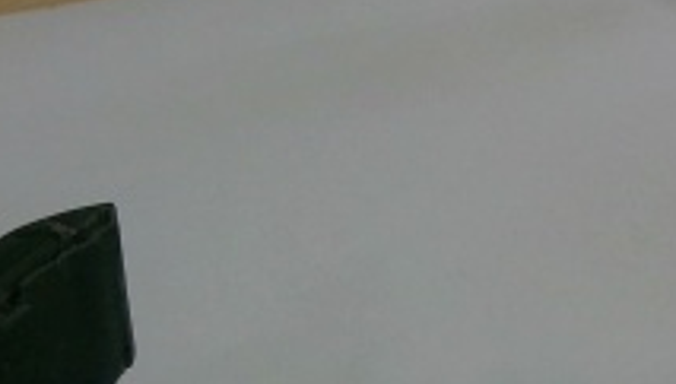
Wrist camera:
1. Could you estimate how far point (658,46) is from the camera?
359mm, roughly.
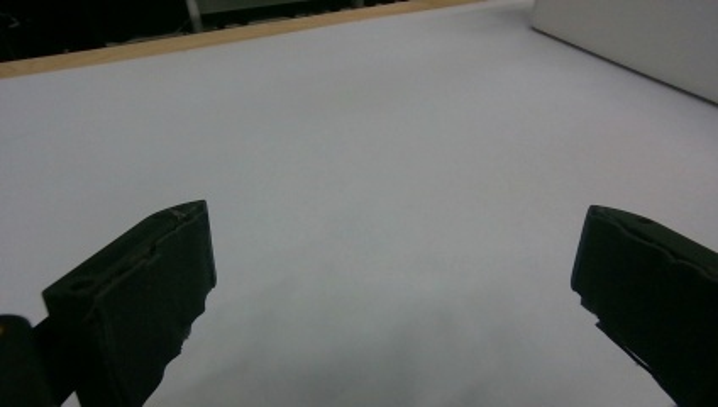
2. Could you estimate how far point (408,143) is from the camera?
261mm, roughly.
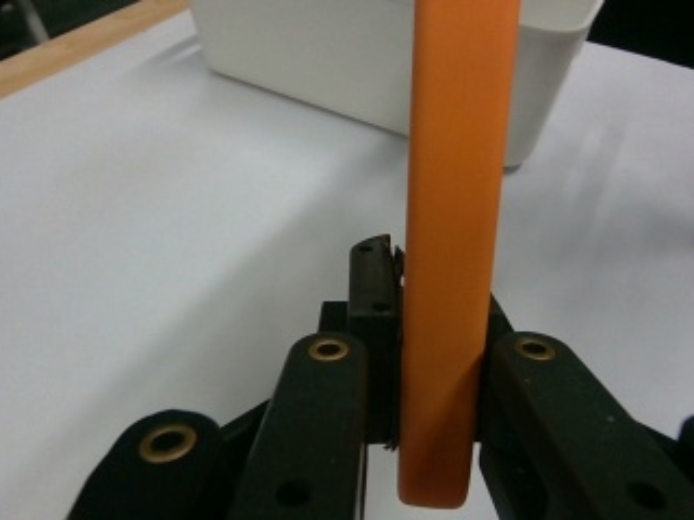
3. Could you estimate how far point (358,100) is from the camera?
325mm, roughly.
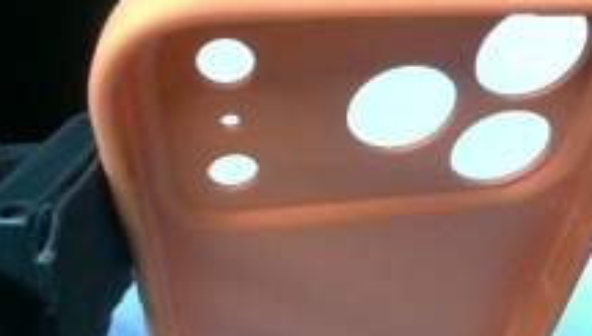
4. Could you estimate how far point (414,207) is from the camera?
88mm, roughly.
